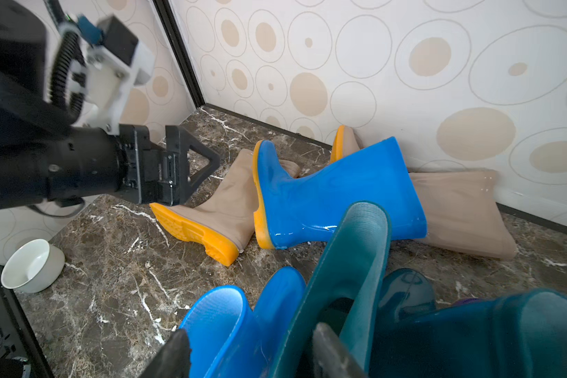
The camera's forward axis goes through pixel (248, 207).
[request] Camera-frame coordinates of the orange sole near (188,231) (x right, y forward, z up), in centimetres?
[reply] (-12.8, 47.6, -4.8)
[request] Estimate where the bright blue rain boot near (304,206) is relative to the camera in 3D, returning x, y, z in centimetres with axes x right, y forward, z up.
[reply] (10.0, 43.3, -0.1)
